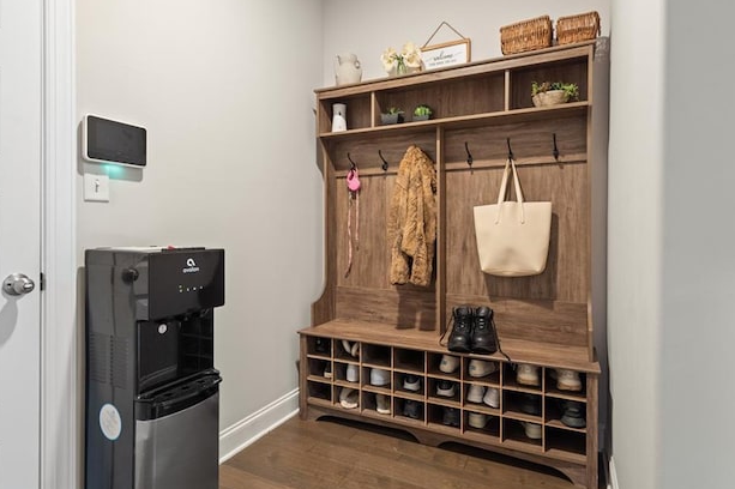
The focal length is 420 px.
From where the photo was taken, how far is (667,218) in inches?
26.1

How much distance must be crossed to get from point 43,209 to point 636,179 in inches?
67.6

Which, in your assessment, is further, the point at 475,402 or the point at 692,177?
the point at 475,402

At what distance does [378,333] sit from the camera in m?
2.36

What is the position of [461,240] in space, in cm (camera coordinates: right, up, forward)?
(54, 2, 242)

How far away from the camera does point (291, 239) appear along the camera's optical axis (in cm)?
252

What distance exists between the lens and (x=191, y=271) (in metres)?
1.45

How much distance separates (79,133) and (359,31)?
189 cm

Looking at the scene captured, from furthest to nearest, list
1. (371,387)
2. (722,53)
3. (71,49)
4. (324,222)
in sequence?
(324,222) → (371,387) → (71,49) → (722,53)

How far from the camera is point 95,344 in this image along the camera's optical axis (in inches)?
56.3

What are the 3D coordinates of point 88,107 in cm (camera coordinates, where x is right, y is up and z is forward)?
(-98, 48, 146)

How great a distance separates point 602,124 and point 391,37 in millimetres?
1356

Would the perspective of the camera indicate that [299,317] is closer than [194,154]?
No

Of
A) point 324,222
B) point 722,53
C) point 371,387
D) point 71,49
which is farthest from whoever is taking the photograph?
point 324,222

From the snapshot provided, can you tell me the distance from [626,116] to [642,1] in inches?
14.0

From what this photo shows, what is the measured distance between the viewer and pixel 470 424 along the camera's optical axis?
206cm

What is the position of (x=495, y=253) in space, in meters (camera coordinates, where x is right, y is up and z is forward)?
(0.66, -0.05, 2.15)

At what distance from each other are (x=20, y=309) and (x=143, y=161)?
654 mm

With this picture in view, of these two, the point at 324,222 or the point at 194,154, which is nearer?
the point at 194,154

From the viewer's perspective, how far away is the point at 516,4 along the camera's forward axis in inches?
90.3

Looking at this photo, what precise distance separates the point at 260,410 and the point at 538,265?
1.63 m

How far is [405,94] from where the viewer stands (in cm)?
256

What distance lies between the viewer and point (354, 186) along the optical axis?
266 cm
